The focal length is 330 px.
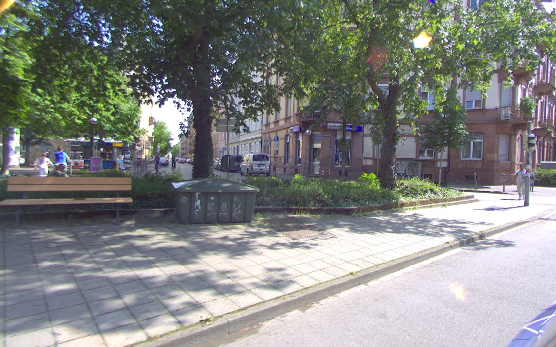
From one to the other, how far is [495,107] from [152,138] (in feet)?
185

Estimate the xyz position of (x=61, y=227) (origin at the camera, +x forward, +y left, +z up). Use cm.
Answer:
(578, 388, -93)

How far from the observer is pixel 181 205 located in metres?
6.36

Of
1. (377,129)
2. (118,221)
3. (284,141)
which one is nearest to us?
(118,221)

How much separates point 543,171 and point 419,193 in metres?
20.5

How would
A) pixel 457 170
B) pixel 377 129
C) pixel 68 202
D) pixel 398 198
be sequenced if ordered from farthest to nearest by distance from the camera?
pixel 457 170, pixel 377 129, pixel 398 198, pixel 68 202

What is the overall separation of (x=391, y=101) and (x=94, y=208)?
10193 mm

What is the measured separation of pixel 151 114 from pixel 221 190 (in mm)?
74635

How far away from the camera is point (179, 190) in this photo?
20.2 feet

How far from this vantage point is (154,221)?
6.62 metres

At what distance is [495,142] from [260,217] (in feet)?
77.8

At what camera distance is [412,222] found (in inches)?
316

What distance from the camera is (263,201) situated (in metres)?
8.31

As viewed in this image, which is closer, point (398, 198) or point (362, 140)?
point (398, 198)

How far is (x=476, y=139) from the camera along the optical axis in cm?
2213

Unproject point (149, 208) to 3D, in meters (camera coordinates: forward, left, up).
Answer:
(7.22, 2.88, -0.75)

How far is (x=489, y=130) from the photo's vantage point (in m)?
24.4

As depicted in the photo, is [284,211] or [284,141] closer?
[284,211]

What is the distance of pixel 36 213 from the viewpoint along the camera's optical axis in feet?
20.2

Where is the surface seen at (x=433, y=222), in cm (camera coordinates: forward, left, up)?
(820, -387, -117)

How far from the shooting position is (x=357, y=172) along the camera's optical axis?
2649cm

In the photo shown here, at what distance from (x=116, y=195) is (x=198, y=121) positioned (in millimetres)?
4182

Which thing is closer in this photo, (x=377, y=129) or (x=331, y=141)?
(x=377, y=129)
